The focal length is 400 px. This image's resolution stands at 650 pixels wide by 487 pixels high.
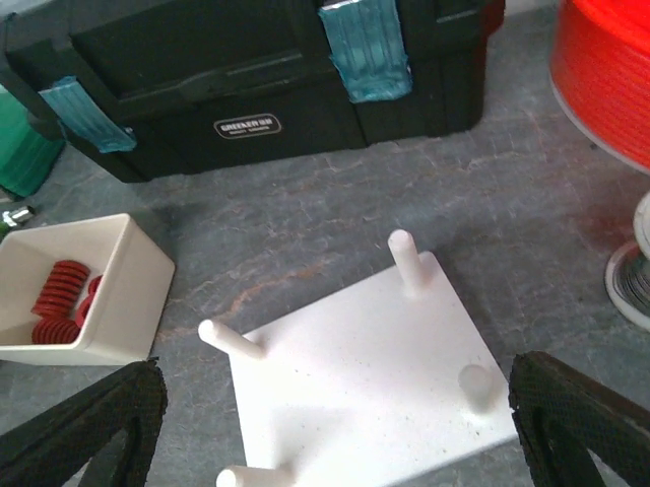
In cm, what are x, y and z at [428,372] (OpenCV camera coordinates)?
(6.0, 7.5, 22.3)

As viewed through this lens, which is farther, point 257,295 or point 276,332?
point 257,295

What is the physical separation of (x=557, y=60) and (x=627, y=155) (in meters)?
0.093

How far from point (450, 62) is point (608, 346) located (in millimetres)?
194

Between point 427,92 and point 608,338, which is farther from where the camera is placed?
point 427,92

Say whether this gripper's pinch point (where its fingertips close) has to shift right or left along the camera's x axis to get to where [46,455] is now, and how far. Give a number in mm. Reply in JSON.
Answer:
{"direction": "left", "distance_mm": 43}

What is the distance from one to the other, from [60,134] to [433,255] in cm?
34.3

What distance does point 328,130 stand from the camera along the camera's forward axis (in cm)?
32.3

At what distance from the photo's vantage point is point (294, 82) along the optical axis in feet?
0.873

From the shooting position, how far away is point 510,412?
0.201m

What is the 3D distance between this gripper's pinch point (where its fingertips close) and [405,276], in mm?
145

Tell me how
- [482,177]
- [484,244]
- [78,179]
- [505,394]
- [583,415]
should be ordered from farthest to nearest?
1. [78,179]
2. [482,177]
3. [484,244]
4. [505,394]
5. [583,415]

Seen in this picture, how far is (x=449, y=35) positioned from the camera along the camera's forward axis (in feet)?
0.770

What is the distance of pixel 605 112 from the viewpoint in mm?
253

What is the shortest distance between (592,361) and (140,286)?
0.304 metres

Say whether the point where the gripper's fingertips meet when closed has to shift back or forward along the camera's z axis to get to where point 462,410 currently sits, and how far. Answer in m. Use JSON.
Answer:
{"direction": "forward", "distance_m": 0.113}

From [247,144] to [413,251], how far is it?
0.204m

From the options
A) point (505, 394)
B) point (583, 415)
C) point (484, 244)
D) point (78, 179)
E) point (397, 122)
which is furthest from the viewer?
point (78, 179)

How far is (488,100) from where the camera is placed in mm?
328

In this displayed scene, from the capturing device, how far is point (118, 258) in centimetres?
28.3

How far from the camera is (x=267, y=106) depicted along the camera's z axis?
11.79 inches

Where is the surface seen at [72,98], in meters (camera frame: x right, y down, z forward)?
(-0.200, -0.114, 0.312)

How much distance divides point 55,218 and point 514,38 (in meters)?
0.524

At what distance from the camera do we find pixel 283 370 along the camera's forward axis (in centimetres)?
25.2

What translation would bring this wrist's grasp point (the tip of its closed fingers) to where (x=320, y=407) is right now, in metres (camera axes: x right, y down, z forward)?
(-0.002, 0.065, 0.138)

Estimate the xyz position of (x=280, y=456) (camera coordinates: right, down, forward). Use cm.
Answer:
(-2.4, 12.4, 22.7)

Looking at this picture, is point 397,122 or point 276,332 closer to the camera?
point 276,332
